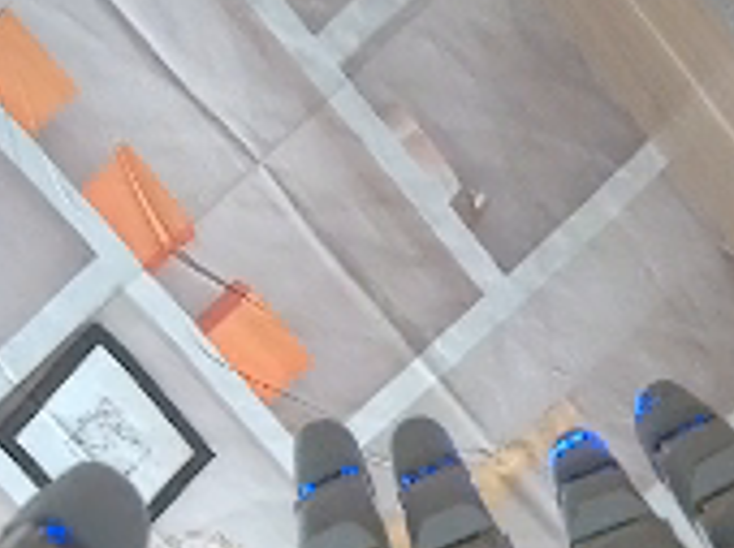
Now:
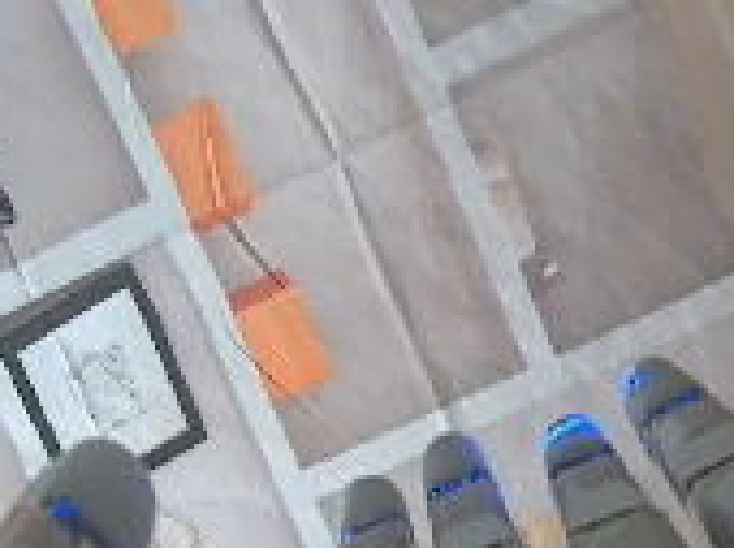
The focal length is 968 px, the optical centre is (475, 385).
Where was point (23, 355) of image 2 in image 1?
[21, 439]
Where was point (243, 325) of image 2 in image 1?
[218, 342]
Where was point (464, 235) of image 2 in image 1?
[393, 195]
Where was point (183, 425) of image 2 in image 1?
[188, 451]
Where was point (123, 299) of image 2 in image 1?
[99, 356]
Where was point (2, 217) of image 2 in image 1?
out of view
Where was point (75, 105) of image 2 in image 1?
[2, 193]
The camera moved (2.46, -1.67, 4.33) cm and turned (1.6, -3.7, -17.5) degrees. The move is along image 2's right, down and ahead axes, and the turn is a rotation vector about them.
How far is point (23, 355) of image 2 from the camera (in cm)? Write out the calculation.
Match in image 1: (21, 439)
Lens distortion: small
With the camera's turn undone = (21, 439) rotated by (-1.6, 3.7, 17.5) degrees = (95, 338)
Disparity in x = 95 − 23 = 72 px
Pixels from centre = 95 − 475 = -380 px
Depth = (focal length × move right − pixels from centre × move ahead) ÷ disparity = (968 × 2.46 − (-380) × 4.33) ÷ 72 = (2381.28 − (-1645.4)) ÷ 72 = 4026.68 ÷ 72 = 55.9 cm
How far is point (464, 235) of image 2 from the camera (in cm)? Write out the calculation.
Match in image 1: (393, 195)
Lens distortion: small, but non-square pixels can throw off triangulation
Depth ≈ 52.8 cm
